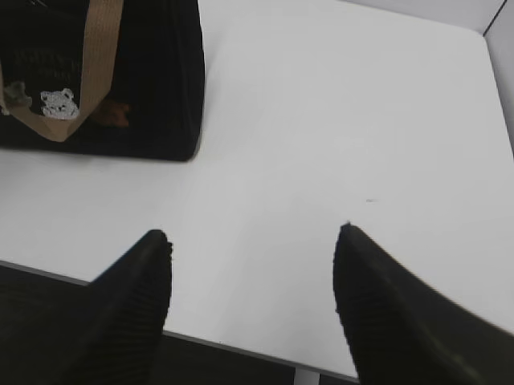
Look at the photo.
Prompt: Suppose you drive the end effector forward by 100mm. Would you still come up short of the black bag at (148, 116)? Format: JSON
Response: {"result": true}

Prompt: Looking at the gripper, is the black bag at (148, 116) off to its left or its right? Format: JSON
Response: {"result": "left"}

